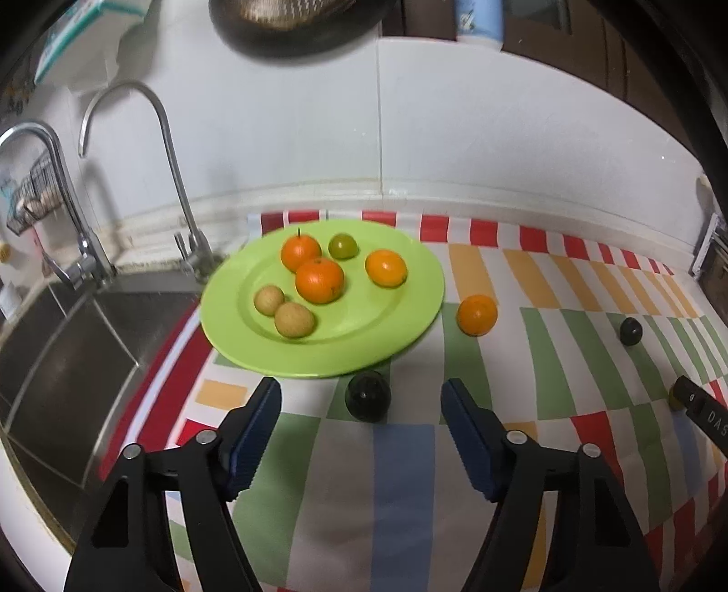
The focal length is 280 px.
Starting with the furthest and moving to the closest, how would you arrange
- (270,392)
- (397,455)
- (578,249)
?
(578,249), (397,455), (270,392)

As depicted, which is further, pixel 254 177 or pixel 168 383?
pixel 254 177

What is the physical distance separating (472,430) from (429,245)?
26.0 cm

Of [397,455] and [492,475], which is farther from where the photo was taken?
[397,455]

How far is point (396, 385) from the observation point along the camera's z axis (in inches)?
6.97

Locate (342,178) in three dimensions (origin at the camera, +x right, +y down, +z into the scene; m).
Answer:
(-0.023, -0.162, 0.320)

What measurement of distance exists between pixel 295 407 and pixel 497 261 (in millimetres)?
253

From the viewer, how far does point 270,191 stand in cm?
33.6

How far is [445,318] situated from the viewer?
221mm

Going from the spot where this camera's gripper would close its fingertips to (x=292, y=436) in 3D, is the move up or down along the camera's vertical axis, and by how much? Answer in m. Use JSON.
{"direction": "down", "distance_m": 0.041}

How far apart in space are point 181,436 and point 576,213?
1.649ft

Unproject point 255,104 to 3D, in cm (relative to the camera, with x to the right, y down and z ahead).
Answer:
(-12.7, -24.8, 25.5)

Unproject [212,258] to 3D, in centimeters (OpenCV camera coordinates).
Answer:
(-18.6, -6.4, 31.1)

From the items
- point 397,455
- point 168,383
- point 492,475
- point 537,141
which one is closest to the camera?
point 492,475

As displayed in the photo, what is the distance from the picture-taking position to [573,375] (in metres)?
0.17

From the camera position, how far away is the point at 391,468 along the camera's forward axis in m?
0.14

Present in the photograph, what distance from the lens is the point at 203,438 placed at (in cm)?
7.0

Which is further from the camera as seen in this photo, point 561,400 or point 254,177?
point 254,177

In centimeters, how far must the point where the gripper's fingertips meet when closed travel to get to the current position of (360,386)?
2.4

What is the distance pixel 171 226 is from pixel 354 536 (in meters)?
0.47

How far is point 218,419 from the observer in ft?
0.52

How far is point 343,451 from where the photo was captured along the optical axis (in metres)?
0.14

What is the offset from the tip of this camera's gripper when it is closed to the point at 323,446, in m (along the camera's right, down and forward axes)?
(-0.021, 0.044, 0.017)

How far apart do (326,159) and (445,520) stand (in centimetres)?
36.1

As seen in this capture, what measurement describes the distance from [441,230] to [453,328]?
156 mm

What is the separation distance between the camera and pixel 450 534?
4.06 inches

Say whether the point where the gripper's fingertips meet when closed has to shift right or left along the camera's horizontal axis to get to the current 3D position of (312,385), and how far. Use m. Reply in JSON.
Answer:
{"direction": "left", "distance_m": 0.032}
